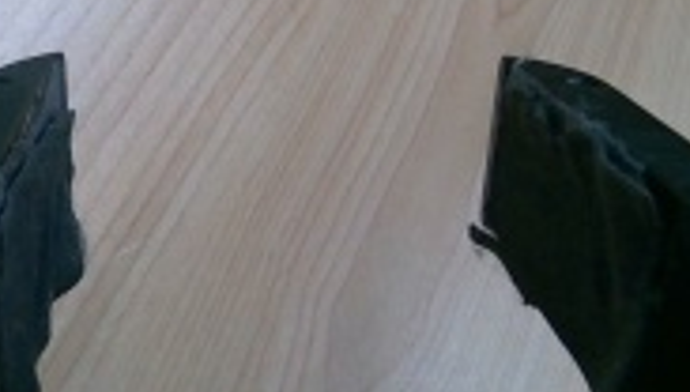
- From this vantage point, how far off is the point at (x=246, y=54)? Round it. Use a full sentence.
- The point at (x=246, y=54) is at a depth of 8 inches.
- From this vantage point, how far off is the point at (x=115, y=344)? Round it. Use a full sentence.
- The point at (x=115, y=344) is at a depth of 7 inches.
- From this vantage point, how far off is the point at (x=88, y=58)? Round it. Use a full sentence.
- The point at (x=88, y=58) is at a depth of 7 inches.
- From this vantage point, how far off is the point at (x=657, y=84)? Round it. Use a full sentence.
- The point at (x=657, y=84) is at a depth of 11 inches.
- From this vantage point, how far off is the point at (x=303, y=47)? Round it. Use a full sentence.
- The point at (x=303, y=47) is at a depth of 8 inches.
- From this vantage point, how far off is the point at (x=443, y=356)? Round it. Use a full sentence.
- The point at (x=443, y=356) is at a depth of 8 inches.
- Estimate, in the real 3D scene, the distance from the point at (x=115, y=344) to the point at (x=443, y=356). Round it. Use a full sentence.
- The direct distance between the point at (x=115, y=344) and the point at (x=443, y=356) works out to 3 inches.
